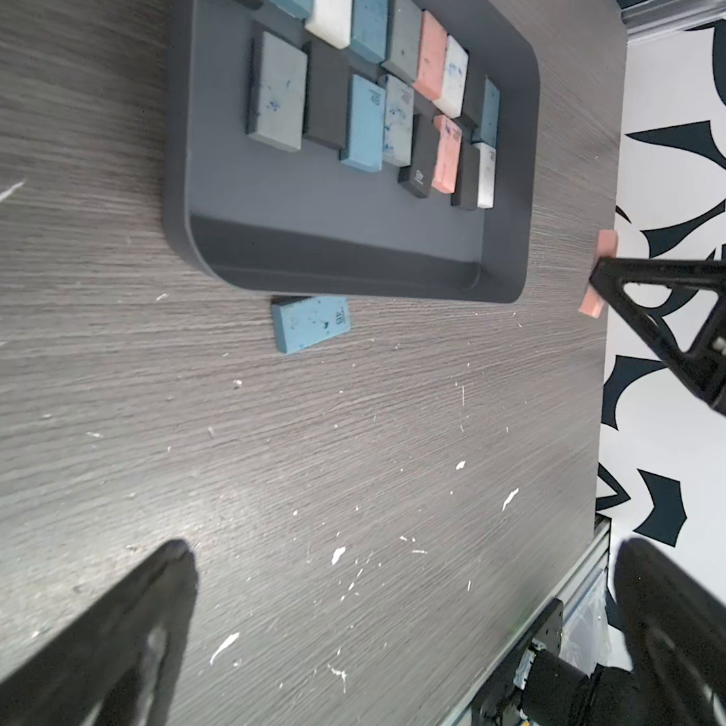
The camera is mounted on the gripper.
To point the jaws dead-on at the pink eraser at (448,130), how much should they move horizontally and vertically in the gripper's frame (cm)? Just the number. Use signs: + is right and up. Answer: (3.7, 5.9)
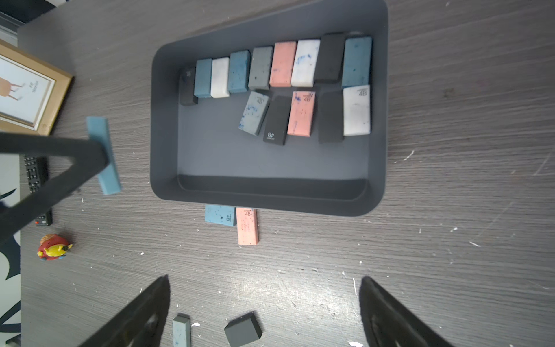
To point the jaws dead-on at the pink eraser at (303,98), how much should they move horizontally and vertically in the gripper's frame (cm)? Just the number. Count right and up as positive. Answer: (3.6, 6.3)
